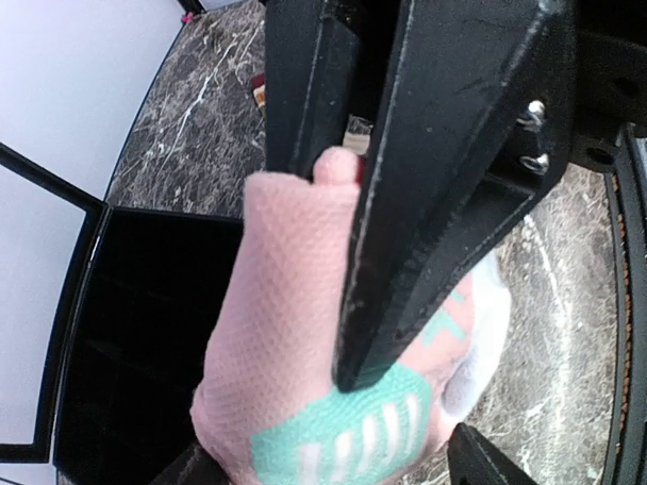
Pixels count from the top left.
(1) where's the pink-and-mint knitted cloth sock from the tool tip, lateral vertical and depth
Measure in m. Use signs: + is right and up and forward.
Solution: (-0.009, +0.024, -0.017)
